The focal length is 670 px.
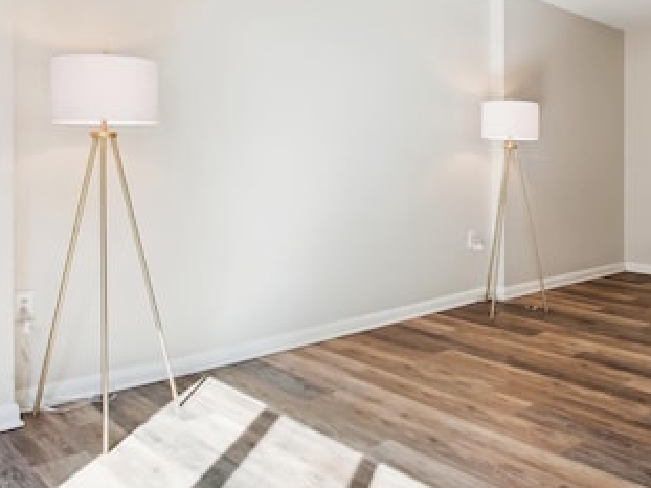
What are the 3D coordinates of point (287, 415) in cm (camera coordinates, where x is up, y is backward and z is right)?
(-72, -294, -15)

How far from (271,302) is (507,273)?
2.14 m

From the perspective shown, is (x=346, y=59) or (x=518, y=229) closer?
(x=346, y=59)

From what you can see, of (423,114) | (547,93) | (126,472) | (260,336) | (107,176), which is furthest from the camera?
(547,93)

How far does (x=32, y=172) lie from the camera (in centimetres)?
302

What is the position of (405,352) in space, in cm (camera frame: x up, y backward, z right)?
(-61, -382, 46)

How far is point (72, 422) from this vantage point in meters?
2.98

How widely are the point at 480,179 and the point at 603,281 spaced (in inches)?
71.6

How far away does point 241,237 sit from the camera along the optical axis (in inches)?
146

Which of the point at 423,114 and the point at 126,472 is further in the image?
the point at 423,114

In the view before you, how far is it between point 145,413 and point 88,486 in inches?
25.0

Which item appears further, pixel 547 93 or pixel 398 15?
pixel 547 93

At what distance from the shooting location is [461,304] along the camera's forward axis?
496 centimetres

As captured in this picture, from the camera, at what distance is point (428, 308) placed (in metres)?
4.73

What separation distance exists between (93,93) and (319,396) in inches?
64.3

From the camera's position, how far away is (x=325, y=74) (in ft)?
13.0

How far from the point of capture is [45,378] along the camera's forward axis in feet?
9.92

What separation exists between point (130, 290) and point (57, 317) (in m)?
0.39

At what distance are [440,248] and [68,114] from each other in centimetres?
282

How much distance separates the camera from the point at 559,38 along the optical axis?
5407 millimetres

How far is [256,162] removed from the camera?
12.2 feet

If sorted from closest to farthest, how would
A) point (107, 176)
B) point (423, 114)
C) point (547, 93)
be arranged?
point (107, 176) → point (423, 114) → point (547, 93)

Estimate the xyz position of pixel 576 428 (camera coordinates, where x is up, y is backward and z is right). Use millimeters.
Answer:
(-754, -2709, 1037)
